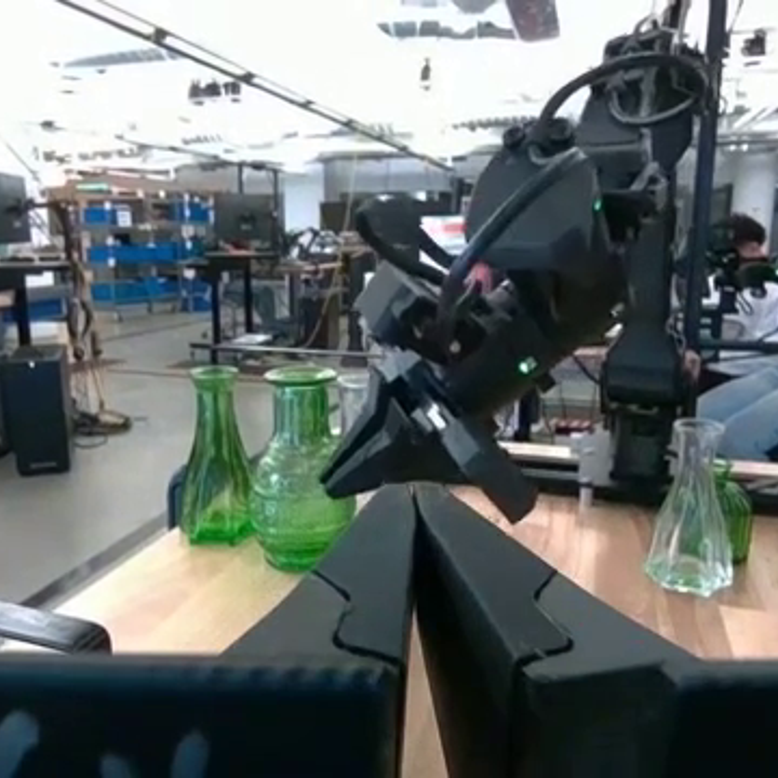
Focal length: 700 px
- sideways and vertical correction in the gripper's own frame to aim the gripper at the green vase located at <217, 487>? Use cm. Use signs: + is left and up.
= (11.5, -19.0)
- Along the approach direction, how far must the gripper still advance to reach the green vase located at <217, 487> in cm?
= 37.7
